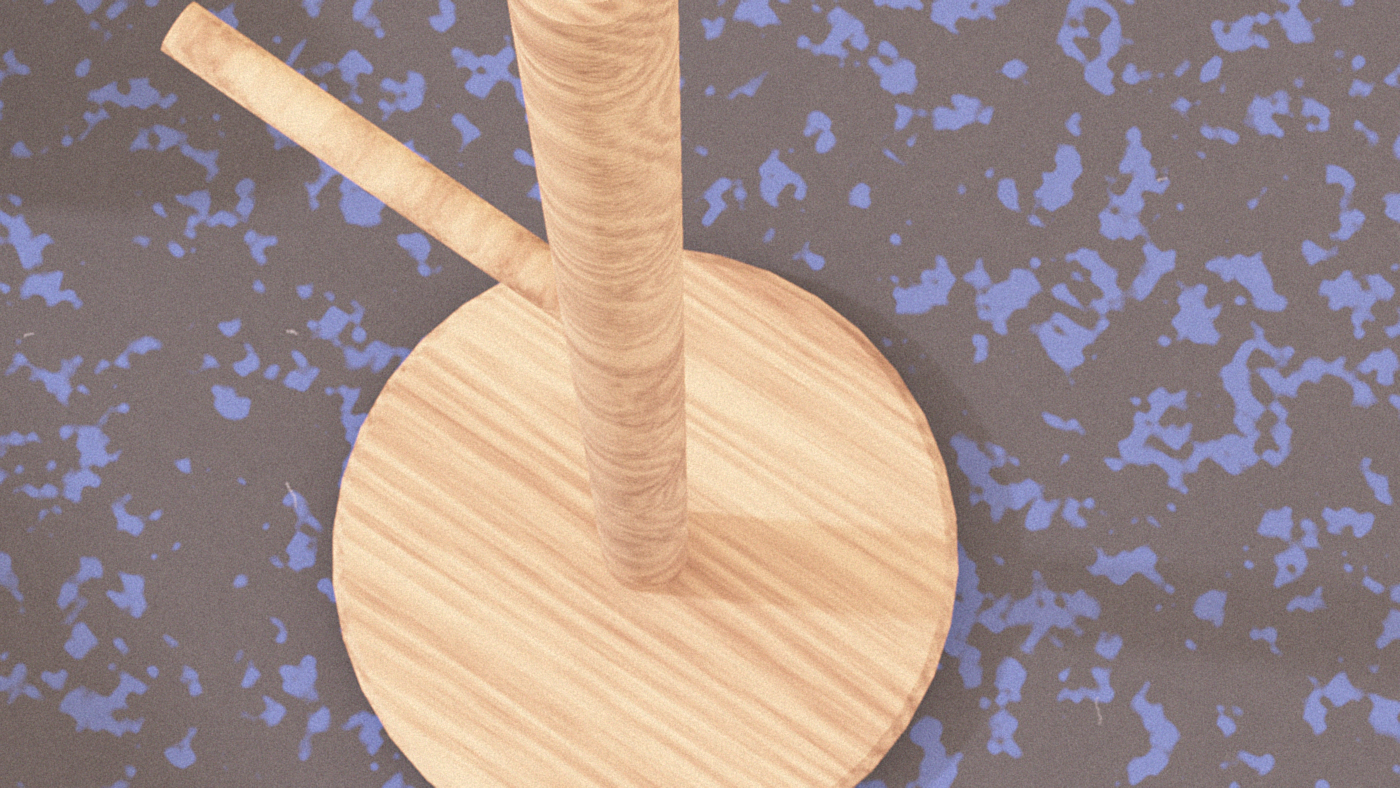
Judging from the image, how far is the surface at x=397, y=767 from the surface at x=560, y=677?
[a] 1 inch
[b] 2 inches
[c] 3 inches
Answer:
[b] 2 inches
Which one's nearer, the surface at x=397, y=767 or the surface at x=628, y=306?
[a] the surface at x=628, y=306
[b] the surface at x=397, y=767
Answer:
[a] the surface at x=628, y=306
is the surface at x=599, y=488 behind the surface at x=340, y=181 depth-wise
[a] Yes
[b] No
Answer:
[b] No
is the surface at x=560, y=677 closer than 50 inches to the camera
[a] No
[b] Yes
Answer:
[b] Yes
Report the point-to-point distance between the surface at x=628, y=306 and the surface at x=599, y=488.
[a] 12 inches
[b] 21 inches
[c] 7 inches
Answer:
[c] 7 inches
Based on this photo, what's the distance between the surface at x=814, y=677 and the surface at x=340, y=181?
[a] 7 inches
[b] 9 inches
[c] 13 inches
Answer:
[a] 7 inches
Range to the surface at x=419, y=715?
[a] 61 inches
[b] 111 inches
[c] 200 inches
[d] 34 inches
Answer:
[d] 34 inches
